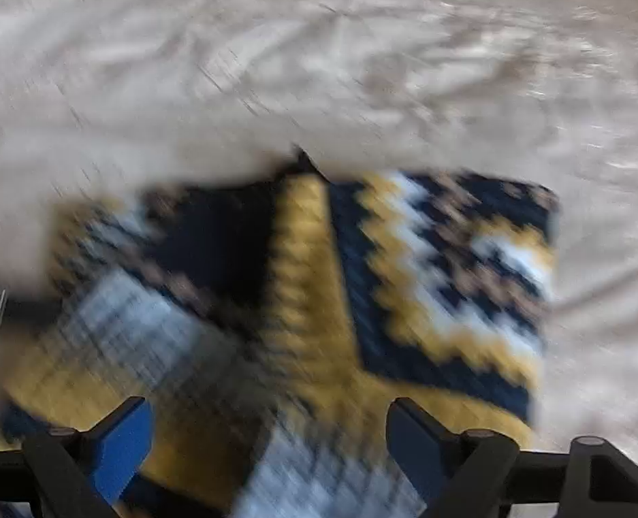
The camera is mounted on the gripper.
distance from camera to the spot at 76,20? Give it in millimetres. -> It's about 468mm away.
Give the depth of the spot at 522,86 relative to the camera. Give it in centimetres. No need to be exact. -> 41cm, roughly.
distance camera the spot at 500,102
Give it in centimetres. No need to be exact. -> About 39cm.
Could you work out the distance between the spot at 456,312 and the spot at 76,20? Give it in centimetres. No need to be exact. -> Somewhere around 50cm.
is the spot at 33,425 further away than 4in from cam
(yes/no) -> Yes
